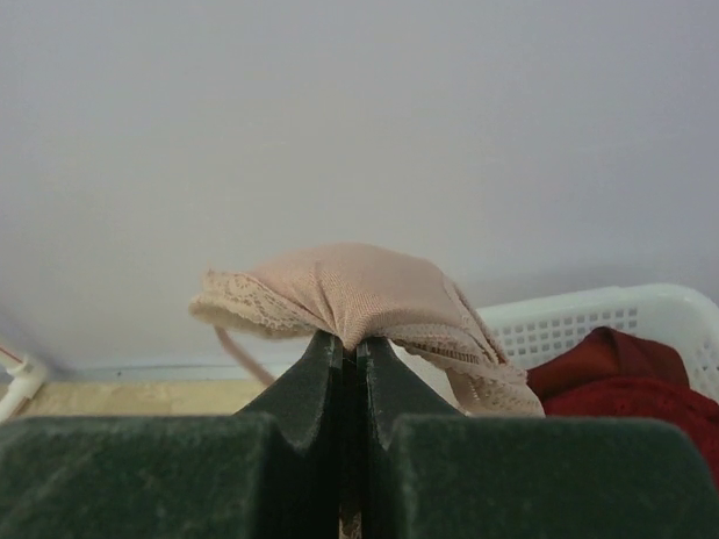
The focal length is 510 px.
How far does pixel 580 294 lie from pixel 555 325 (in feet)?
0.111

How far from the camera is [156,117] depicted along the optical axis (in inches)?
15.02

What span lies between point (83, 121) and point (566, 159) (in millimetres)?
368

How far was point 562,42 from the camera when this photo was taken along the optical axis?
0.297 meters

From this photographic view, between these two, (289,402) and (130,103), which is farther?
(130,103)

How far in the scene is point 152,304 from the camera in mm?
573

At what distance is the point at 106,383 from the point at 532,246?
56.9cm

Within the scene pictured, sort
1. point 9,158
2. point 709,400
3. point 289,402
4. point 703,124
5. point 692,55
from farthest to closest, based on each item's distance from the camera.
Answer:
point 9,158, point 709,400, point 703,124, point 692,55, point 289,402

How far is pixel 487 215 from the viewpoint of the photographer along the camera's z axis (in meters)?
0.405

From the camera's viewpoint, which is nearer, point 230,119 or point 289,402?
point 289,402

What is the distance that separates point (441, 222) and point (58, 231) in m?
0.379

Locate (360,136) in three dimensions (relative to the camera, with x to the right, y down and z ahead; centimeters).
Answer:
(0.1, -9.6, 36.6)

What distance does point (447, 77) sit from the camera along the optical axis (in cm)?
32.4

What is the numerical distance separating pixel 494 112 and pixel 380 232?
0.143 meters

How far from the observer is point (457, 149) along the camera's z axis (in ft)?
1.189

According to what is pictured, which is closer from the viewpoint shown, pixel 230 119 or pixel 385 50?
pixel 385 50

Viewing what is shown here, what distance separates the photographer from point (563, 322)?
1.422ft

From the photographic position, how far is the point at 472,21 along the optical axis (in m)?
0.297

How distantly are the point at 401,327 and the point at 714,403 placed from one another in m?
0.345

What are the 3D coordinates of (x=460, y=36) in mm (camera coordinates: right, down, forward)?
(61, -140, 304)

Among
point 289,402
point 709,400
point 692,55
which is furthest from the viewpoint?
point 709,400

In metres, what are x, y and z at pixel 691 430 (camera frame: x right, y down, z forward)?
(0.232, 0.112, 0.349)

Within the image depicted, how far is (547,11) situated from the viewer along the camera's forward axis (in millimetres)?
286
